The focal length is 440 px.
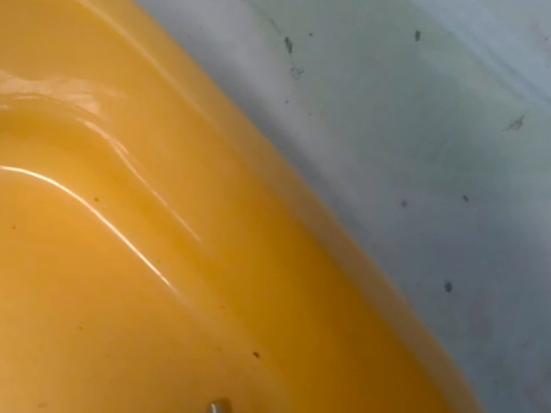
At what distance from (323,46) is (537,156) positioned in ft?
0.296

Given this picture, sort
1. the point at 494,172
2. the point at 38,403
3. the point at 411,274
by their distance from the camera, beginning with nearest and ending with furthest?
the point at 38,403
the point at 411,274
the point at 494,172

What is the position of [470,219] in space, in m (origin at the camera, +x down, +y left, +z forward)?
(0.006, -0.066, 0.179)

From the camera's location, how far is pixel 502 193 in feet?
0.611

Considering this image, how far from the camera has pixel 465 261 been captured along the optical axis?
0.574ft

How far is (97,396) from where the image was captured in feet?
0.362

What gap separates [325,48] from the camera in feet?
0.554

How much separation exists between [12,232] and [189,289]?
0.172 ft

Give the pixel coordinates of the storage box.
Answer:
(419,352)

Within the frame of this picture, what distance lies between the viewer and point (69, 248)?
11.4 cm

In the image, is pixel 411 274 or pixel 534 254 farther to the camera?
pixel 534 254

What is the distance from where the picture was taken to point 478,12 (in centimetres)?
19.6

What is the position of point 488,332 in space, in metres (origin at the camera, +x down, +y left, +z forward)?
(0.043, -0.073, 0.173)

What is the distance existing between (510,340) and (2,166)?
0.585 ft

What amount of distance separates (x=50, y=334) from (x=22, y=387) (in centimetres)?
1.5

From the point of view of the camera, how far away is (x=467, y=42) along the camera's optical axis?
192 millimetres

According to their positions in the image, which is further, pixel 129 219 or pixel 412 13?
pixel 412 13

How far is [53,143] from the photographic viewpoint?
4.46 inches
